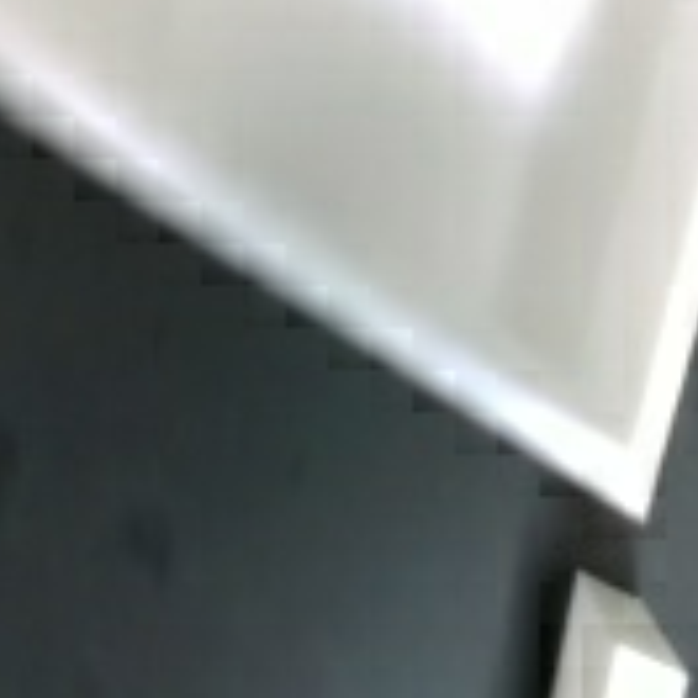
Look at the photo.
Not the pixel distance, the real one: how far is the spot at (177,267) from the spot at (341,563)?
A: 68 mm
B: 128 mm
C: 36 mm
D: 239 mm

A

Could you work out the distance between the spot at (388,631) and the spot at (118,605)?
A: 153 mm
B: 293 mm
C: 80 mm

C

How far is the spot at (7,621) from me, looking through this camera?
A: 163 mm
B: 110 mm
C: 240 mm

C

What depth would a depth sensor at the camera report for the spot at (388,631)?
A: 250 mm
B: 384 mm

A

